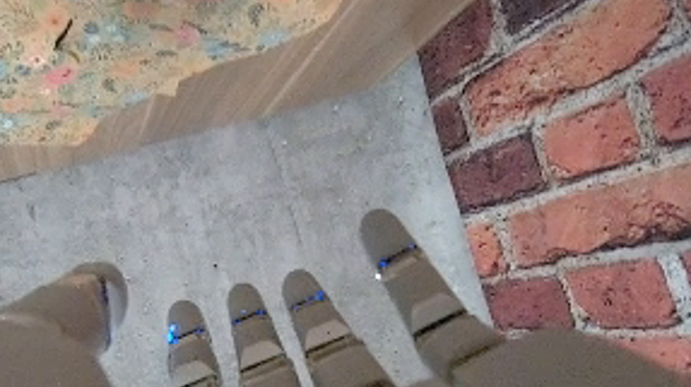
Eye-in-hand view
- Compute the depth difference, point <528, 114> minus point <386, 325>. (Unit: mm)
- About -109 mm.
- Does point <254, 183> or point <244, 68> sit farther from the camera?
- Point <254, 183>.
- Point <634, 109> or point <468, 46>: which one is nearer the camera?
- Point <634, 109>.
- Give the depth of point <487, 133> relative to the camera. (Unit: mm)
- About 661 mm.
